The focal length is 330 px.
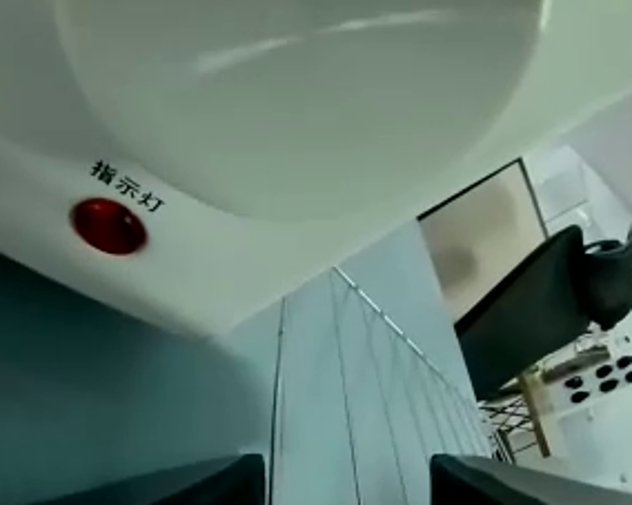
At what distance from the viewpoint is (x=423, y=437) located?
20.2cm

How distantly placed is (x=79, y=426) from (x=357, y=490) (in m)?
0.12

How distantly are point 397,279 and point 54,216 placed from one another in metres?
0.30

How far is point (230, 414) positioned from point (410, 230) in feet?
1.37

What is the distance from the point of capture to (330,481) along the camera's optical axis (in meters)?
0.12

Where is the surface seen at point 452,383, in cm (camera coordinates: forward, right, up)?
(30.6, 13.8, -13.2)

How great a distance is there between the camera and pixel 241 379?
115 millimetres

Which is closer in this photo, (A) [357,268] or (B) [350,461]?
(B) [350,461]

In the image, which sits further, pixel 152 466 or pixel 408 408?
pixel 408 408

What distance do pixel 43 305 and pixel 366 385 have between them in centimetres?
16.0

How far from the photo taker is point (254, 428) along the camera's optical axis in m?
0.11

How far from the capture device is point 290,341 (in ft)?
0.49

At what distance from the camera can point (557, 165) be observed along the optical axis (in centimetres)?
364.2

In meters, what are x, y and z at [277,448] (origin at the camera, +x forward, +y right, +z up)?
(0.111, -0.015, -0.071)

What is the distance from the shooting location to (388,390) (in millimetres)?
200

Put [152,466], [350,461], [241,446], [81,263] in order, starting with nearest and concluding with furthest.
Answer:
[81,263] < [152,466] < [241,446] < [350,461]

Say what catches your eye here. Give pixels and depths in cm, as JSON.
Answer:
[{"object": "rack", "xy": [346, 463], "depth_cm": 13.3}]

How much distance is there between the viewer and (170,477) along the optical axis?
7.8 cm
